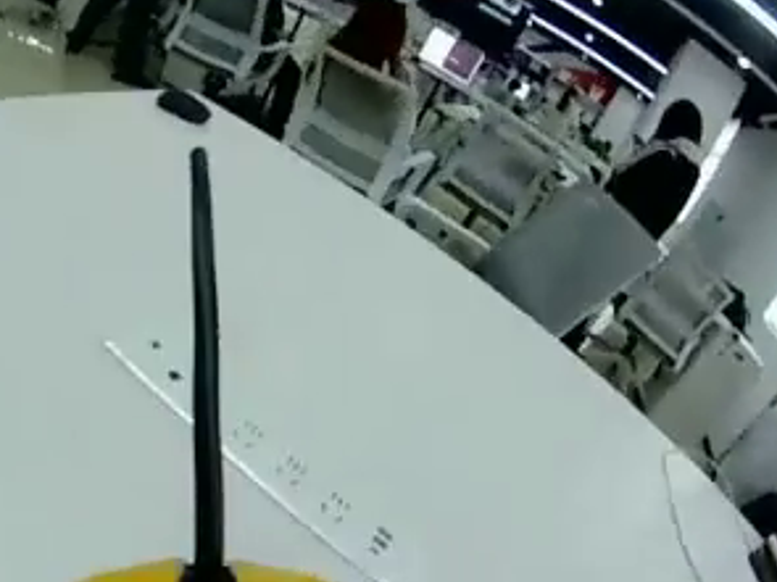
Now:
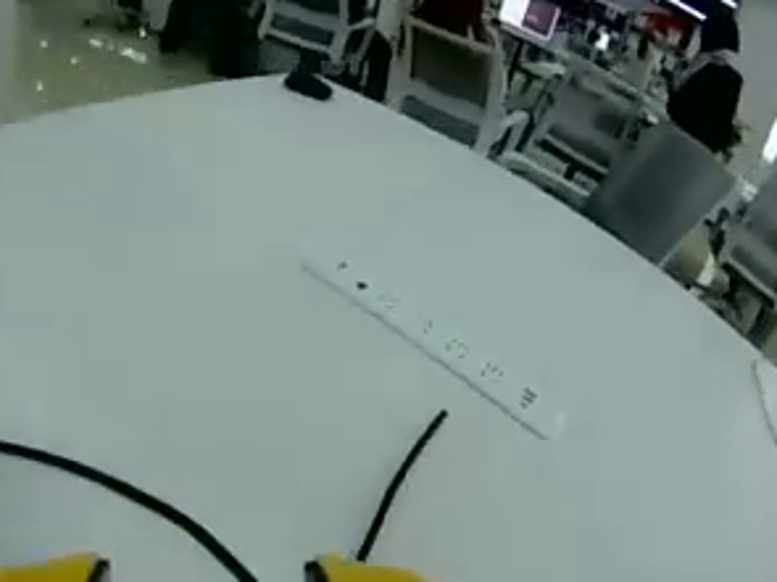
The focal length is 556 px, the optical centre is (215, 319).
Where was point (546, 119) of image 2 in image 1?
[453, 162]
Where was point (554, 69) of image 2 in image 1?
[468, 113]
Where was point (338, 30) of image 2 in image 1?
[248, 50]
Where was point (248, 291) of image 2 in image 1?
[20, 378]
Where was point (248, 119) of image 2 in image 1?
[105, 143]
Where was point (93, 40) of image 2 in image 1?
[6, 32]
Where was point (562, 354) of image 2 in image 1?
[436, 474]
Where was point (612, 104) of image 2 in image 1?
[525, 153]
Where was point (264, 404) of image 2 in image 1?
[0, 553]
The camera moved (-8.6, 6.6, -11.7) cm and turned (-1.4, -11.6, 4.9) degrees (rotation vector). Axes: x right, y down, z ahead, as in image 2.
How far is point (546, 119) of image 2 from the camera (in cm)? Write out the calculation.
In image 1: (453, 162)
Lens distortion: too large to triangulate
Estimated depth: about 239.3 cm
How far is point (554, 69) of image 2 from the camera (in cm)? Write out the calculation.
In image 1: (468, 113)
Lens distortion: too large to triangulate
Estimated depth: about 234.7 cm
